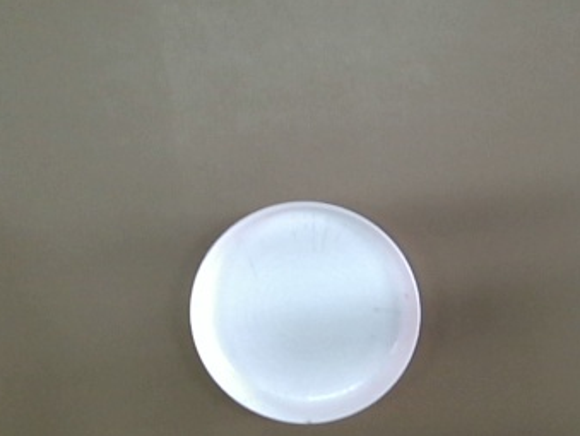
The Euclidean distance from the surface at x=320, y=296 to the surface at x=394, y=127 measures fifteen centimetres.
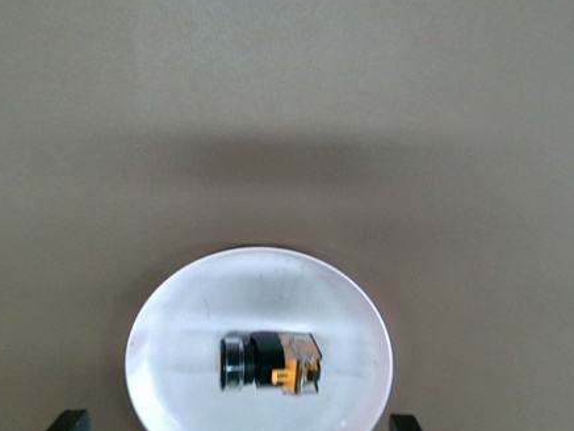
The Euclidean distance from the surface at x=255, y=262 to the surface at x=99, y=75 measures fifteen centimetres.
